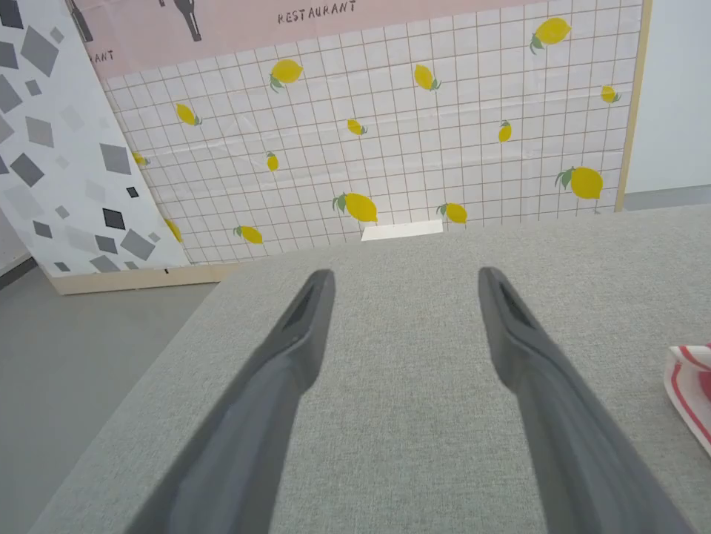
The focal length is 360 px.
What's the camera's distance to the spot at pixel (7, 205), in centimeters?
118.5 cm
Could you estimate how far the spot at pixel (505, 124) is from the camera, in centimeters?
83.1 cm
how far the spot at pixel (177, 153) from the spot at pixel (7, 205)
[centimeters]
64.9 cm
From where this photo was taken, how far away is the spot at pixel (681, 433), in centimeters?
19.1 cm
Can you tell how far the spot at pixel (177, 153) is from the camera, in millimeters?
1005 mm
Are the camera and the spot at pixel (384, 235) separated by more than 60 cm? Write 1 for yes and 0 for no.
1
